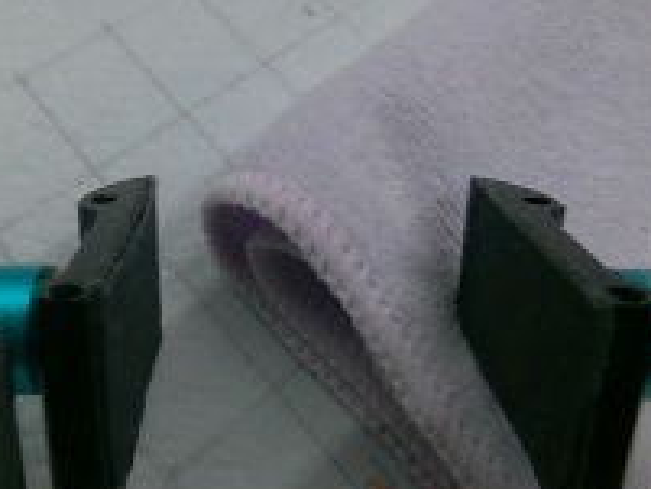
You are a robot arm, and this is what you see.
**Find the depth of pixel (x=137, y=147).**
0.120 m

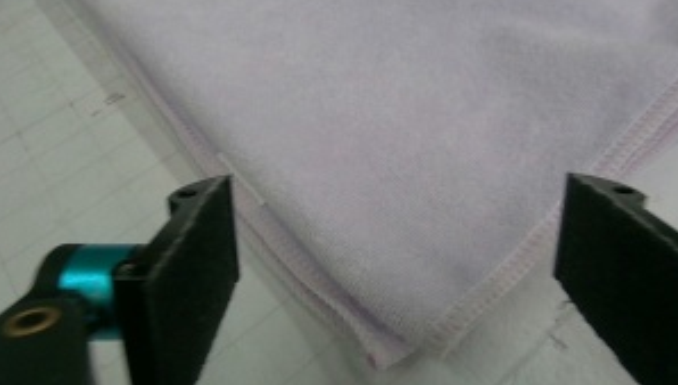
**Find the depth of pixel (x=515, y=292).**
0.148 m

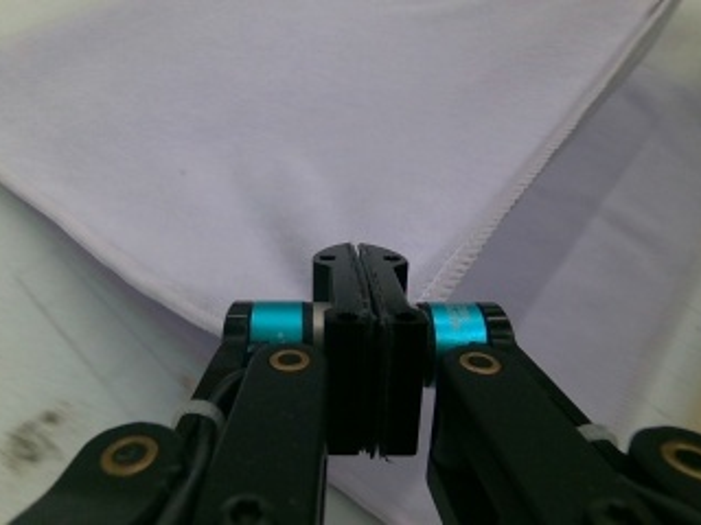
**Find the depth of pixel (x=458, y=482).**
0.073 m

